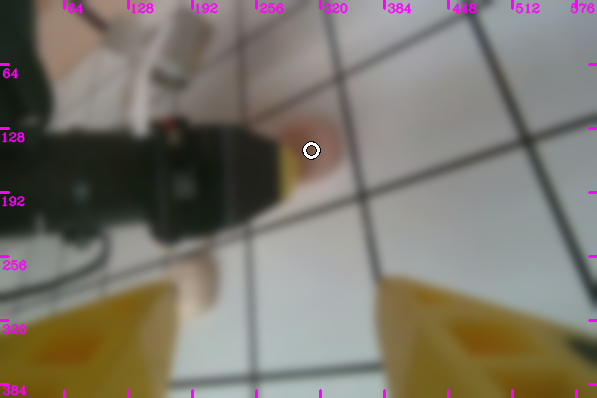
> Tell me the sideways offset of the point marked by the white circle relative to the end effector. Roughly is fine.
3cm right.
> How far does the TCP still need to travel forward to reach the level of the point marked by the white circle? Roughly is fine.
19cm.
